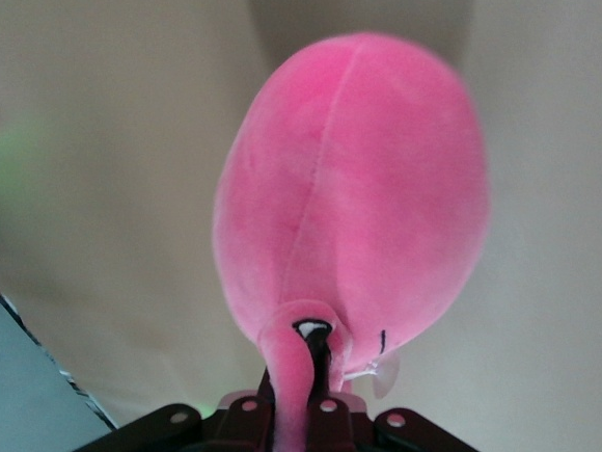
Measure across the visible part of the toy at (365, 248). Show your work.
Actual size ≈ 12.9 cm
Edge pixels: (222, 286), (487, 217)
Apparent size = sqrt((487 - 222)^2 + (286 - 217)^2) = 274 px
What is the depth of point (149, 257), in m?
0.530
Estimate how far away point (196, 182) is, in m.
0.420
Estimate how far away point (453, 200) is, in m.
0.183
